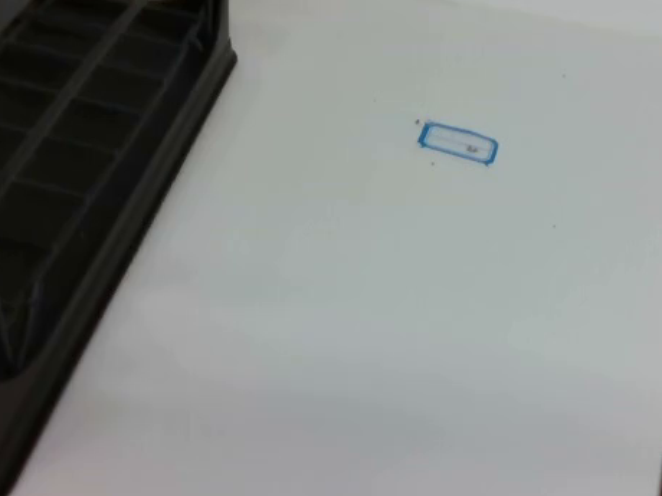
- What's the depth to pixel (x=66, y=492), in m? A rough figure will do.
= 0.25
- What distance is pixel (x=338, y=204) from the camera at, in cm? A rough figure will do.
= 37
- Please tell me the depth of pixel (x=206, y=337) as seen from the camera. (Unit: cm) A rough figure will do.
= 30
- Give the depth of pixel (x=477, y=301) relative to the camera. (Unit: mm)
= 337
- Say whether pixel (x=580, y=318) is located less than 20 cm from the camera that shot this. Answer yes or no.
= no
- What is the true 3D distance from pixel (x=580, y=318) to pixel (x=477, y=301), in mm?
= 41
